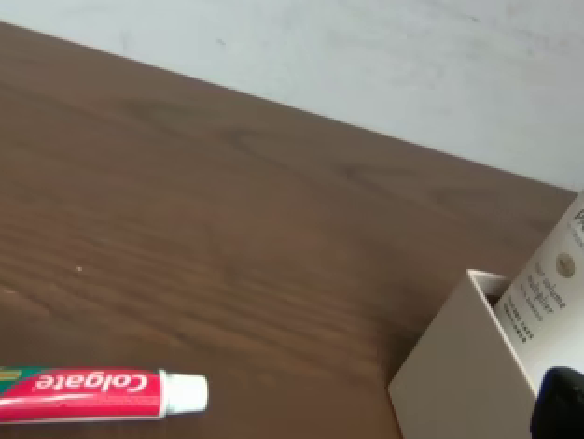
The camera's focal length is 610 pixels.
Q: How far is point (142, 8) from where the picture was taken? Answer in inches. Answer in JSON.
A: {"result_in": 22.0}
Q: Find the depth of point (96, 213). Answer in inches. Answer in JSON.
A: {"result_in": 14.9}
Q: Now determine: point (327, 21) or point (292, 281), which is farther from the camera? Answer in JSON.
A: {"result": "point (327, 21)"}
